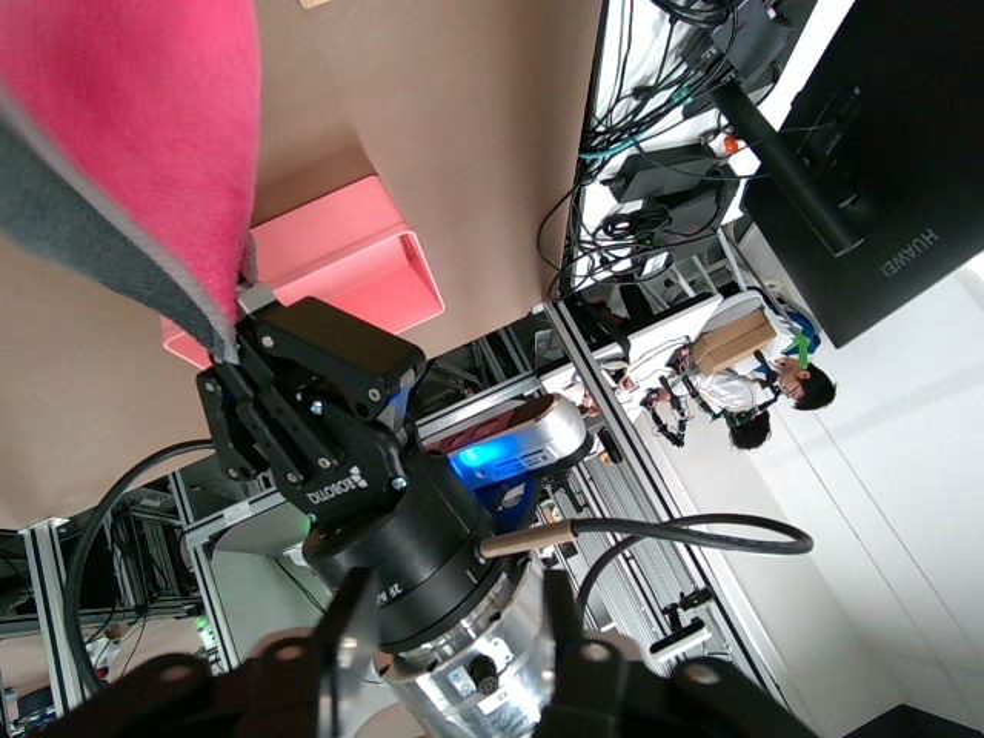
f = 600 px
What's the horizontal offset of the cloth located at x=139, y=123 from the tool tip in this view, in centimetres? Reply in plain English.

It's 11.5 cm left.

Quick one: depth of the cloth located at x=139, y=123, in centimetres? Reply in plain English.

Looks like 20.7 cm.

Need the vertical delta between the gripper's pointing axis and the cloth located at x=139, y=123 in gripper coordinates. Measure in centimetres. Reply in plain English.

I'd say 14.6 cm up.

